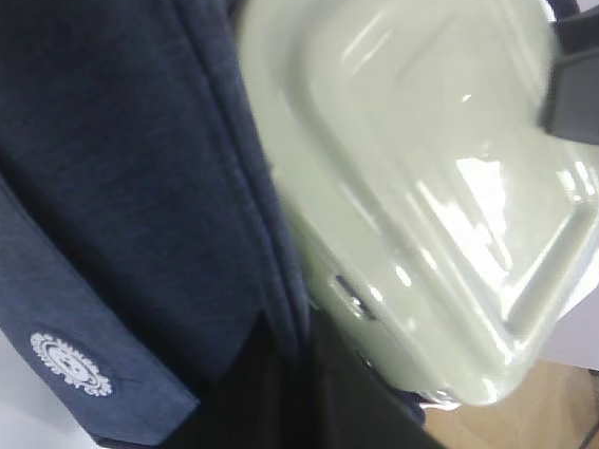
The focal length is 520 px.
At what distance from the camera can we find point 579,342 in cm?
107.7

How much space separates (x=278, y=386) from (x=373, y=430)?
0.062ft

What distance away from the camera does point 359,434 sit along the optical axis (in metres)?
0.073

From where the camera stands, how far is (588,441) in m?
2.164

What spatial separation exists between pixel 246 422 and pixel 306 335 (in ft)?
0.094

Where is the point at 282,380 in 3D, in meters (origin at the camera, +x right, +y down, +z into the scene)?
(-0.003, 0.027, 0.090)

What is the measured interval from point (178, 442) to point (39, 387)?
0.644 ft

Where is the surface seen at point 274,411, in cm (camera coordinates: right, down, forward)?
(-0.4, 2.8, 7.9)

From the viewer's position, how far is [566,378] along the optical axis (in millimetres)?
2001

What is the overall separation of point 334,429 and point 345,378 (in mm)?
15

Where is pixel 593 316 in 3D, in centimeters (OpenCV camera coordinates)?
(57.0, 17.8, 104.0)

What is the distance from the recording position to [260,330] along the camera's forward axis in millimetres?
107

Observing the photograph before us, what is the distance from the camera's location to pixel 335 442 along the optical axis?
7.0 cm

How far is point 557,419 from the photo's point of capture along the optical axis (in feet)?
6.391

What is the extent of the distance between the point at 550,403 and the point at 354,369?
2100 mm

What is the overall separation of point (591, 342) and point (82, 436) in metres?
1.076

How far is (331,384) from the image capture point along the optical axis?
0.281 feet

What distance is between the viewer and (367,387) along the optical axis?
85 mm
